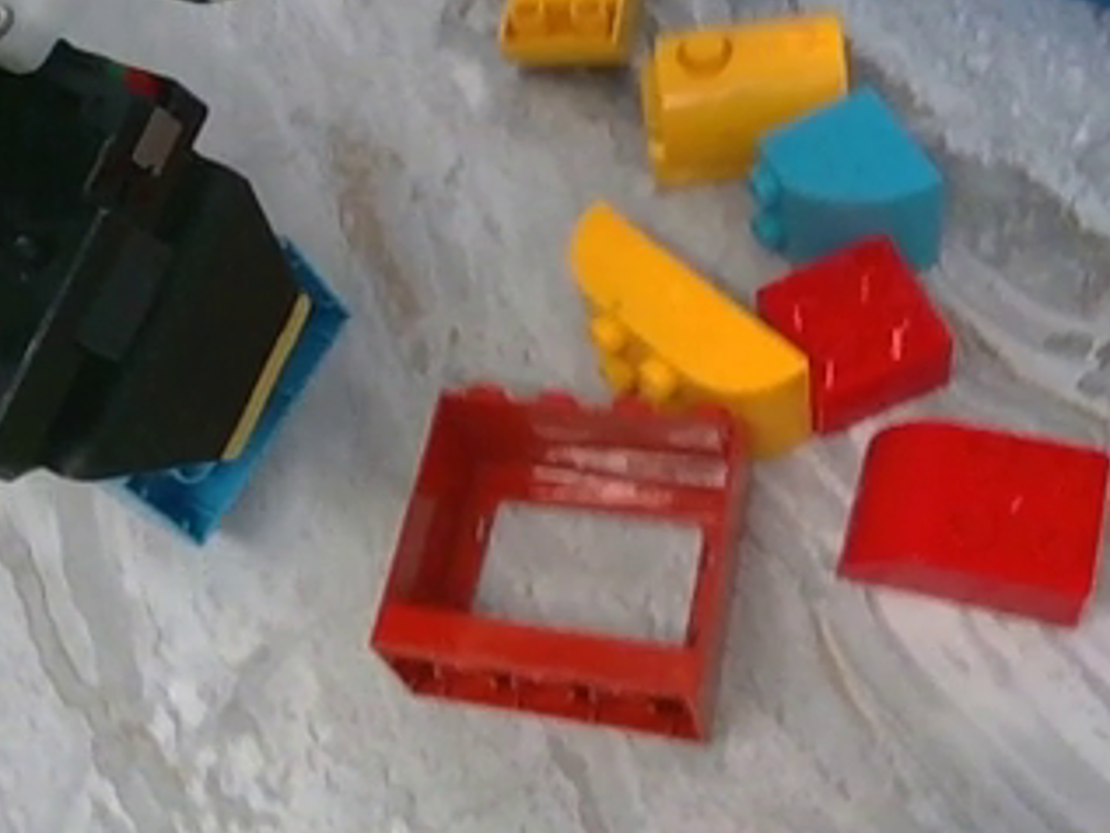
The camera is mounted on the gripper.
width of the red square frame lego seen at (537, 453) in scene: 3 in
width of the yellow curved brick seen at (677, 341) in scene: 1 in
